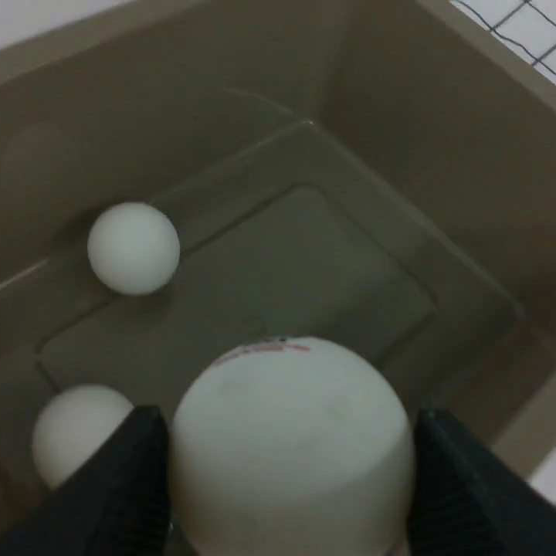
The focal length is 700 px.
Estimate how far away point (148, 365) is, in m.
0.31
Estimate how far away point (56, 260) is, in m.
0.33
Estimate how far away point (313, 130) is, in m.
0.41
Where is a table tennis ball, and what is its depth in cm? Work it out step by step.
Position in the image: (291, 445)
Edges: (171, 446), (412, 446)
Span in the image = 412 - 171 = 241 px
Actual span ≈ 3.8 cm
Distance from the camera = focal length · actual span / span in the image = 700 · 3.8 / 241 = 11.0 cm
